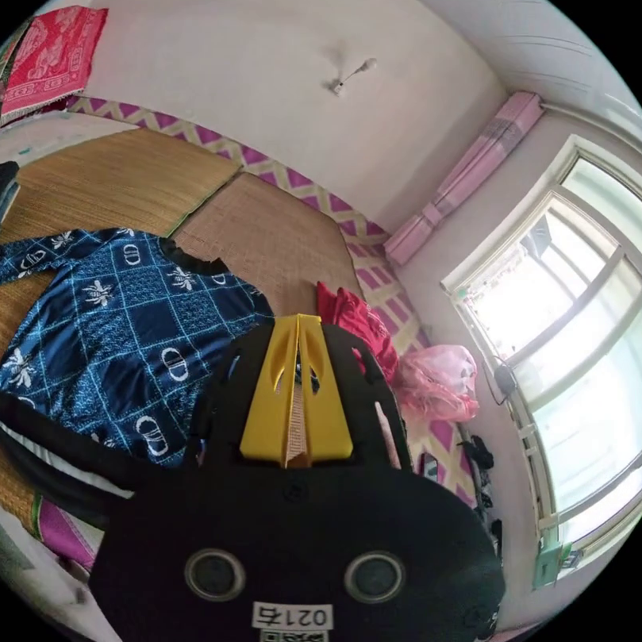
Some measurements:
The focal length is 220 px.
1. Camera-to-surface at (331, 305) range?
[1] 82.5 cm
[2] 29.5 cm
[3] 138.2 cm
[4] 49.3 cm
1
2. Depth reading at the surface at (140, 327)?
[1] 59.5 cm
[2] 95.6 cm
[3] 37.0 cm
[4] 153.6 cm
3
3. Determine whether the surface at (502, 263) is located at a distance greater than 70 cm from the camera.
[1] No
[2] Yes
2
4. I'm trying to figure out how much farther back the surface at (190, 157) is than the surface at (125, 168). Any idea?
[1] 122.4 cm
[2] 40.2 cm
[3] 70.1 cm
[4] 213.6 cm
2
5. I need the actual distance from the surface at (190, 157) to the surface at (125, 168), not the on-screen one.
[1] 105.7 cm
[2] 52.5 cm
2
